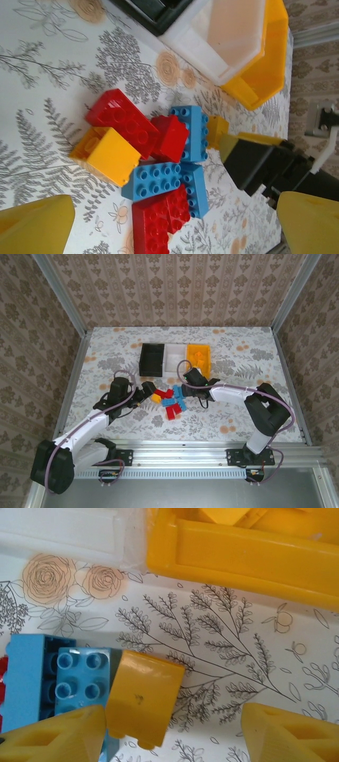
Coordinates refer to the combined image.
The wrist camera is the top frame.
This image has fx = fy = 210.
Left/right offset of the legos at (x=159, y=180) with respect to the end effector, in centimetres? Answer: 1.5 cm left
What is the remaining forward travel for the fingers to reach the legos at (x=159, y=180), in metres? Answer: Roughly 0.097 m
